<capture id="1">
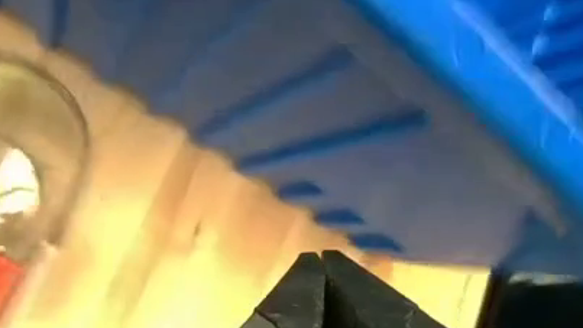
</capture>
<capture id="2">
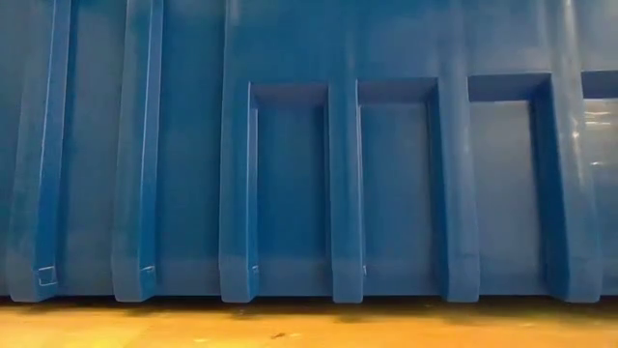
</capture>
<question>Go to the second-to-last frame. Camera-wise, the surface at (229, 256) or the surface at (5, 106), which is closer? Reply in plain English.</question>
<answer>The surface at (5, 106), it seems.</answer>
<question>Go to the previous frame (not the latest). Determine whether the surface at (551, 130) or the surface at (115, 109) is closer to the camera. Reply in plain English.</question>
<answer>Should be the surface at (551, 130).</answer>
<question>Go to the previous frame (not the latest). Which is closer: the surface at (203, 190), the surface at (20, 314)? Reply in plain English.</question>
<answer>The surface at (20, 314) is nearer.</answer>
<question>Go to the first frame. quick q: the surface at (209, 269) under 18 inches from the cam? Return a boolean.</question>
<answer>True</answer>
